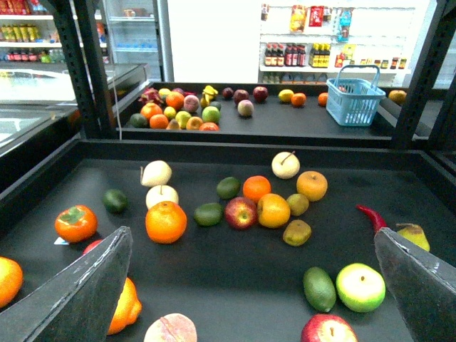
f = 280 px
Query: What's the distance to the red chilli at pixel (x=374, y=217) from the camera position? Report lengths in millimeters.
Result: About 717 mm
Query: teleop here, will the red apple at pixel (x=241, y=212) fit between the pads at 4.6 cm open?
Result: No
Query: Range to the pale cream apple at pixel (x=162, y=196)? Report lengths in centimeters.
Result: About 71.9 cm
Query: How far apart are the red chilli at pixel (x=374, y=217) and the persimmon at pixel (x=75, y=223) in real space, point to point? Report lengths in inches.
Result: About 28.2 in
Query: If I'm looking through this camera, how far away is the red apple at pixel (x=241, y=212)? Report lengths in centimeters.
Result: About 67.7 cm
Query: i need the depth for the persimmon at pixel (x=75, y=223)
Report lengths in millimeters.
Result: About 627 mm
